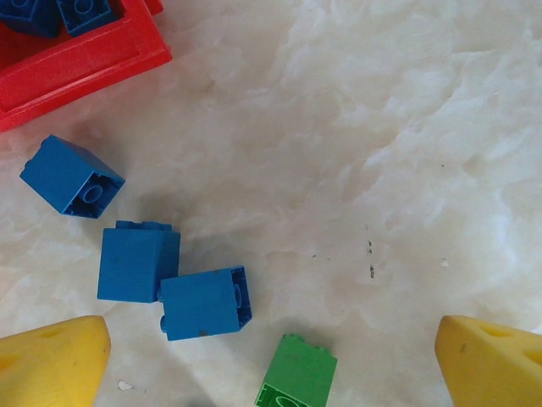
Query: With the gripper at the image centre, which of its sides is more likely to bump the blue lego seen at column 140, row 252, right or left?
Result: left
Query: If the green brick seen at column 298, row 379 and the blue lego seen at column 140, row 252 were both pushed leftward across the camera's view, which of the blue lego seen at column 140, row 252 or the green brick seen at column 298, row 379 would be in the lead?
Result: the blue lego
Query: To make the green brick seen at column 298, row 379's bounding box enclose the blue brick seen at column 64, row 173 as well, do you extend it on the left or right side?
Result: left
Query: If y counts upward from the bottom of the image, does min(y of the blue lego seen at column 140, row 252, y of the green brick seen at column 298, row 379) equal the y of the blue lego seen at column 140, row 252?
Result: no
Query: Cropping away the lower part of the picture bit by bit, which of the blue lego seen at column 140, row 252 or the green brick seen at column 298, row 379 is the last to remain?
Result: the blue lego
